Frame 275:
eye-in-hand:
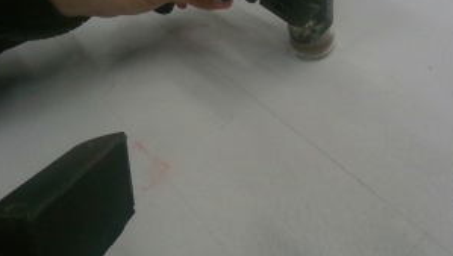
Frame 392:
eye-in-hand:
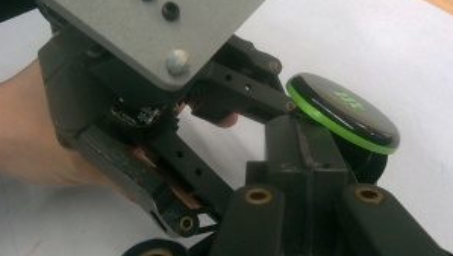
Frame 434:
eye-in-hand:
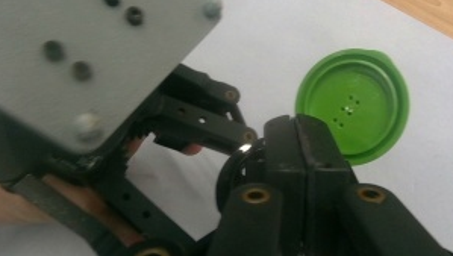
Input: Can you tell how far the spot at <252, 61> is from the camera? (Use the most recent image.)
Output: Estimated at 0.295 metres.
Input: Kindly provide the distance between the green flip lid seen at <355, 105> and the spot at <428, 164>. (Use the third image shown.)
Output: About 0.130 metres apart.
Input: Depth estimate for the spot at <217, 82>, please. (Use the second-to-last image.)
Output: Somewhere near 0.136 metres.
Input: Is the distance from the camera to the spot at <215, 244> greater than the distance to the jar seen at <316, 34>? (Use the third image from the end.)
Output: No
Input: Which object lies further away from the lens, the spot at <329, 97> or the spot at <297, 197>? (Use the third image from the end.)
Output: I'd go with the spot at <329, 97>.
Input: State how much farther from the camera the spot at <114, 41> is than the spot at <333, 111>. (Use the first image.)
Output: Estimated 0.113 metres.
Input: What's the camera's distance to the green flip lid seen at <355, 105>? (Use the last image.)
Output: The depth is 0.117 metres.
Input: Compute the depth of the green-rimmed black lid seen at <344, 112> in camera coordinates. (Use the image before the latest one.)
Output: I'd estimate 0.120 metres.
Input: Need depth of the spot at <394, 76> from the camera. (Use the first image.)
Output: Looks like 0.248 metres.
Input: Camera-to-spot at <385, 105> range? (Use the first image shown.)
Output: 0.235 metres, roughly.
